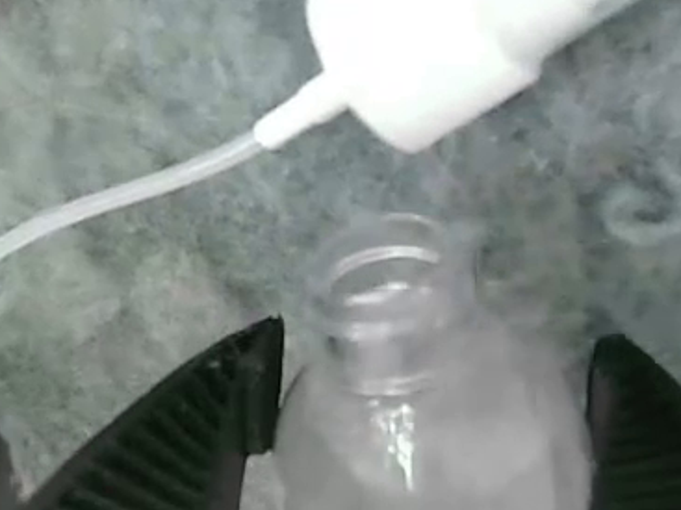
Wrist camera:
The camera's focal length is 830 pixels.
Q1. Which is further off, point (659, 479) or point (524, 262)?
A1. Point (524, 262)

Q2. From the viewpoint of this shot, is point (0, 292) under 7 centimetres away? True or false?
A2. False

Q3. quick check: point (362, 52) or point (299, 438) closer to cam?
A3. Point (362, 52)

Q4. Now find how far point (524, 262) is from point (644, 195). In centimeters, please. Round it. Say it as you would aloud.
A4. Two centimetres

